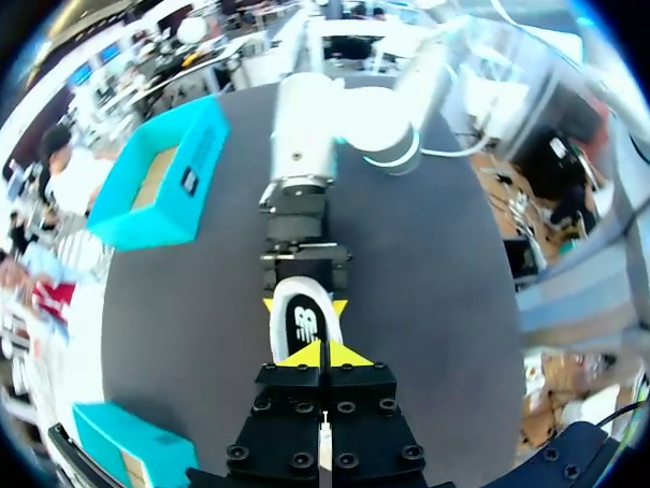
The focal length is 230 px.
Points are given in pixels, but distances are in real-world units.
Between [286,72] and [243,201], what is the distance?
87.67 inches

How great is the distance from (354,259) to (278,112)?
267 mm

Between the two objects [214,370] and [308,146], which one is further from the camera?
[214,370]

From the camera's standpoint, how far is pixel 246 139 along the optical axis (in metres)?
0.547

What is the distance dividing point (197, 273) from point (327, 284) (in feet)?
0.854

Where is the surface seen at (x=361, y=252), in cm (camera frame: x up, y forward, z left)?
(-1.4, 38.8, -6.3)

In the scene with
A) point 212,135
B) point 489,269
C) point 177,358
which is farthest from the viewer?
point 212,135

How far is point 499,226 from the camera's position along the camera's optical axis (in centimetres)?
120.6

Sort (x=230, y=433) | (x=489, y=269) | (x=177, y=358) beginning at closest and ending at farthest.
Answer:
(x=230, y=433)
(x=177, y=358)
(x=489, y=269)

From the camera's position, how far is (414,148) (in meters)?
0.321

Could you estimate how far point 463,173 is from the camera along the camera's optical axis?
0.454 meters

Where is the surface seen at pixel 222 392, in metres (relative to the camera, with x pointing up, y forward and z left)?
(-0.249, 0.296, 0.174)

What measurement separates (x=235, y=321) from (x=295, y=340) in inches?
4.80

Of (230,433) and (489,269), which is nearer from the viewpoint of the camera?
(230,433)

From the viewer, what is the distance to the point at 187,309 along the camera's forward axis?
0.362 m

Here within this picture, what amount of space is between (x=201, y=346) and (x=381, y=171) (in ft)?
1.632

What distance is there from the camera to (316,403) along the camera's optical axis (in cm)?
6.5

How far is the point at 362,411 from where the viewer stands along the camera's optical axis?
60 millimetres

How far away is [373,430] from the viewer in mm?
51

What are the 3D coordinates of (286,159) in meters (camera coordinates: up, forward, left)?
(0.114, 0.288, 0.052)

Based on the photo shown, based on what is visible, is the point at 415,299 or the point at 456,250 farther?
the point at 456,250

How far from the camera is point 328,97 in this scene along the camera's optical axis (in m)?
0.284

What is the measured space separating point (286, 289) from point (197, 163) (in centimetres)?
37.0
